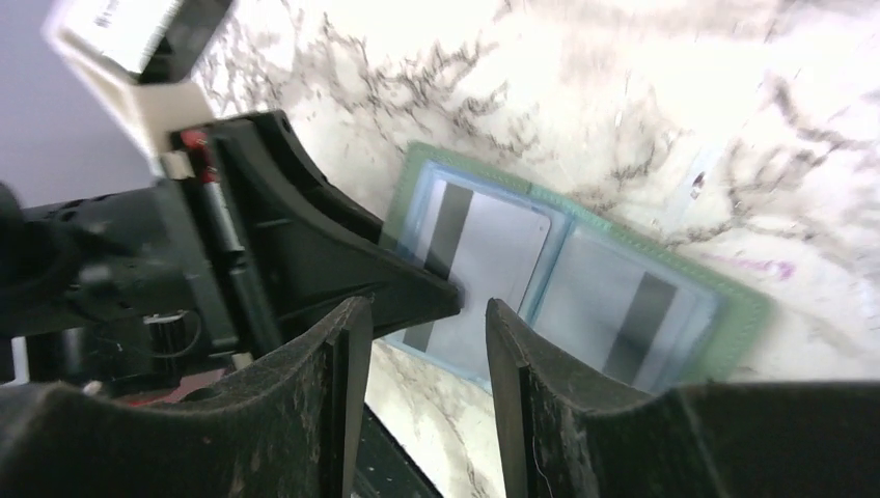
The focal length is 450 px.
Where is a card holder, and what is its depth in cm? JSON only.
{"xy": [642, 313], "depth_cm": 17.0}
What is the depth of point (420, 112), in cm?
25.1
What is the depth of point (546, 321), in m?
0.20
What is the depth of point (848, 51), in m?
0.13
